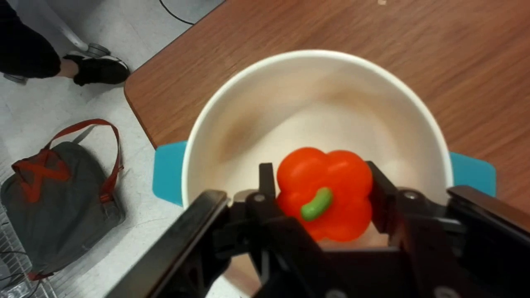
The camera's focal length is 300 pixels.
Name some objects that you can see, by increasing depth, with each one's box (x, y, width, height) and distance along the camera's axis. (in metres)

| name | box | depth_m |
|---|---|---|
| gray bag | [0, 119, 125, 161] | 0.916 |
| black shoe | [63, 52, 67, 34] | 0.993 |

